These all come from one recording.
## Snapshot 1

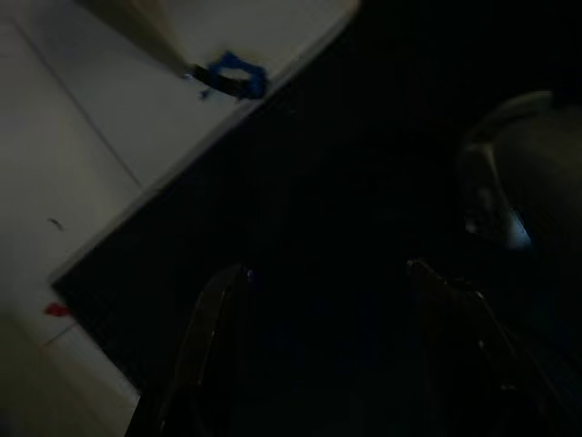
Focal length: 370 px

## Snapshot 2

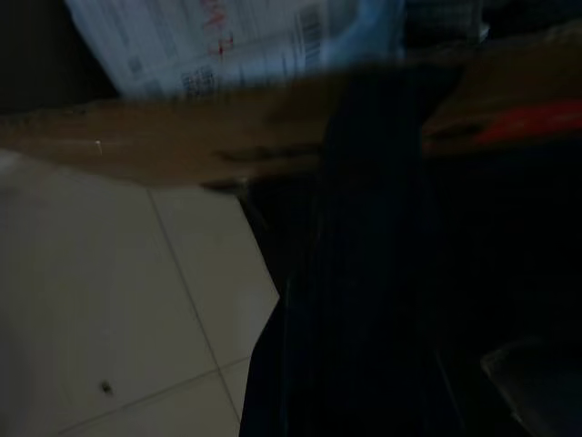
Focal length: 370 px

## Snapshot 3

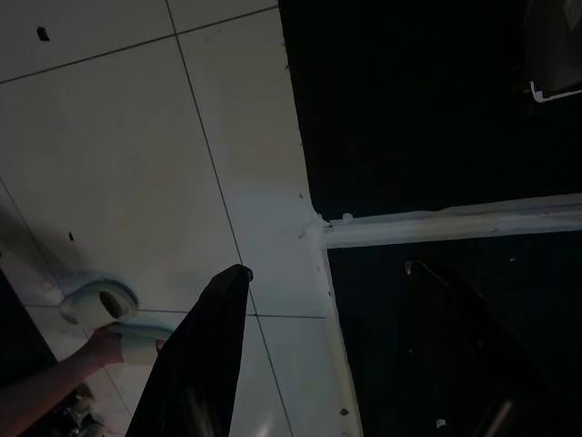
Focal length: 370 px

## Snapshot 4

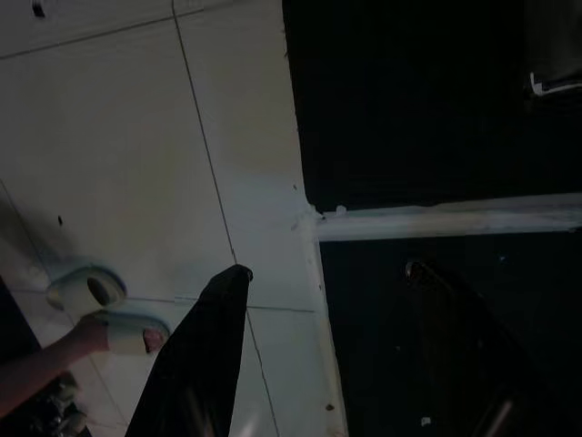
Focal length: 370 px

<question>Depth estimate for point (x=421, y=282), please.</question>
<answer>I'd say 4.0 inches.</answer>
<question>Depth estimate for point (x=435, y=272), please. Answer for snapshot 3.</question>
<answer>3.6 inches, roughly.</answer>
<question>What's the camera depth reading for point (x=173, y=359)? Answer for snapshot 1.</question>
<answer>Estimated at 2.8 inches.</answer>
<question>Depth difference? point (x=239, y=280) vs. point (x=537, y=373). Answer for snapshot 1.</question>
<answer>By about 1.2 inches.</answer>
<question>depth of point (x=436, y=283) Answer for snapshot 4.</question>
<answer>Around 3.7 inches.</answer>
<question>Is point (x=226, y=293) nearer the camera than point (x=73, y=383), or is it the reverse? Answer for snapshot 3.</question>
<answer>That would be point (x=226, y=293).</answer>
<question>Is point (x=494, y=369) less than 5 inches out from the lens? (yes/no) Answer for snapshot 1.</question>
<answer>Yes</answer>
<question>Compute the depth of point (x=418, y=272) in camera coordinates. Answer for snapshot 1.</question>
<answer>That's 4.2 inches.</answer>
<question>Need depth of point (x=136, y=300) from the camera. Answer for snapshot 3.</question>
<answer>Roughly 41.1 inches from the viewpoint.</answer>
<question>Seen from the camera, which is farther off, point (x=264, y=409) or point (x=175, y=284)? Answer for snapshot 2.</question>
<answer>The more distant is point (x=175, y=284).</answer>
